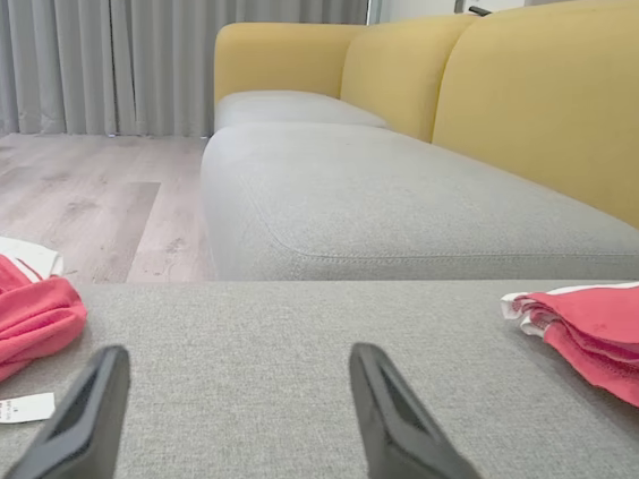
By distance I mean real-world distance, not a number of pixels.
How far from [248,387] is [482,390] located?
0.128 meters

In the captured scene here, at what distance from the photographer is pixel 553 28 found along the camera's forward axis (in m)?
1.254

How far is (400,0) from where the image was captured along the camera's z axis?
122.40 inches

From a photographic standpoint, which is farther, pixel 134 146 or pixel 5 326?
pixel 134 146

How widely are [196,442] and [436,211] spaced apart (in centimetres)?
60.0

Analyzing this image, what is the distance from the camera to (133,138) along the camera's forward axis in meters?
3.482

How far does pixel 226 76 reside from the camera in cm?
291.5

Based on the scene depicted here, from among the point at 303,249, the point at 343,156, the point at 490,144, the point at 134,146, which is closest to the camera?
the point at 303,249

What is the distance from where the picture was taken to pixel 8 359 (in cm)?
27.6

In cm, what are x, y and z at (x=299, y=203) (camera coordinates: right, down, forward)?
(-3.0, -5.1, 81.8)

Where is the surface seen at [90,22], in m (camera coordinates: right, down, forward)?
(-1.396, -1.328, 3.397)

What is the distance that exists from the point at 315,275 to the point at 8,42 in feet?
11.467

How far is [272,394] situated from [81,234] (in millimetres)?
1573

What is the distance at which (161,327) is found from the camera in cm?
35.6

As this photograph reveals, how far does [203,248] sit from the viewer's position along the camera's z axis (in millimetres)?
1646

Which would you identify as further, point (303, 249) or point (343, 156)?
point (343, 156)

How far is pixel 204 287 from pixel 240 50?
2619 millimetres

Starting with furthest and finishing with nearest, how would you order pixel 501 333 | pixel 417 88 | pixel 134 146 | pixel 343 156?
1. pixel 134 146
2. pixel 417 88
3. pixel 343 156
4. pixel 501 333

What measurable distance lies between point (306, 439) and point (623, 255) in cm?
67.7

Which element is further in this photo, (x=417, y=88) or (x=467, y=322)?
(x=417, y=88)

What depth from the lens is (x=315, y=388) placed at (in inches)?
11.68

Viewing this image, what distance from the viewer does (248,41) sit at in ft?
9.391

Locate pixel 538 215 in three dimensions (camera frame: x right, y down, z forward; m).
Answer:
(0.300, -0.029, 0.829)
